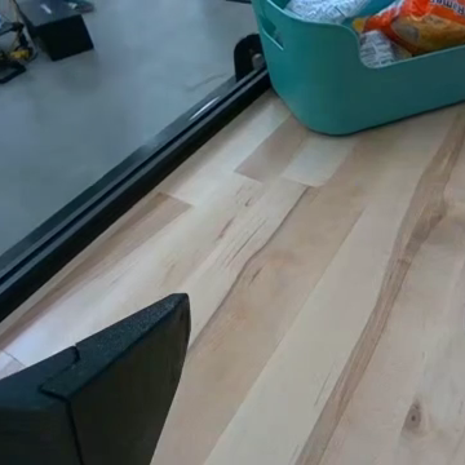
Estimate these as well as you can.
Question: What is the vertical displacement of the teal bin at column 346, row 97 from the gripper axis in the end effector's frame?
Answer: up: 4.4 centimetres

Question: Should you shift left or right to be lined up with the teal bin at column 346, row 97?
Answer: right

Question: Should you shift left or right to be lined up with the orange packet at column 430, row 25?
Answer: right

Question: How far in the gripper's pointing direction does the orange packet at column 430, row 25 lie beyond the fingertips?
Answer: 32.5 centimetres

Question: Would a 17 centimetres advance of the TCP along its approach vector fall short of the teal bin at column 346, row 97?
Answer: yep

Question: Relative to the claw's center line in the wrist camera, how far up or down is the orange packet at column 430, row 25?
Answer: up: 10.7 centimetres

